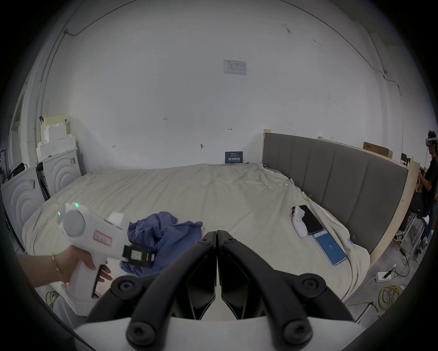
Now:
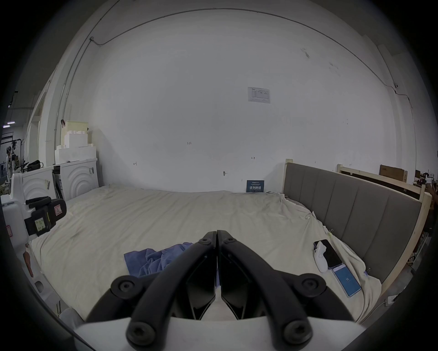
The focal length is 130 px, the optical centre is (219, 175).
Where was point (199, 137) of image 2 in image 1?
[175, 111]
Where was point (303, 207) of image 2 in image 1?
[281, 174]
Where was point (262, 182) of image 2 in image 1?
[241, 153]
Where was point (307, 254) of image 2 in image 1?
[284, 218]
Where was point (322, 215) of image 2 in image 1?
[300, 181]
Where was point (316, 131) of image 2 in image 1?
[295, 103]
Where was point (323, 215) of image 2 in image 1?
[301, 181]
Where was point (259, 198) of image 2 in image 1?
[237, 168]
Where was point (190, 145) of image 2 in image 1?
[166, 120]
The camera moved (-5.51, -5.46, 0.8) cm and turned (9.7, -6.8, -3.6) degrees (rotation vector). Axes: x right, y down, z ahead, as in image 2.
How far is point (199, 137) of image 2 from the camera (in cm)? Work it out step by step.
In image 1: (175, 111)
Lens distortion: too large to triangulate
Depth by eye: about 116.8 cm
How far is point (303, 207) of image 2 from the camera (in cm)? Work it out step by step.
In image 1: (281, 174)
Lens distortion: too large to triangulate
Depth by eye: about 69.2 cm
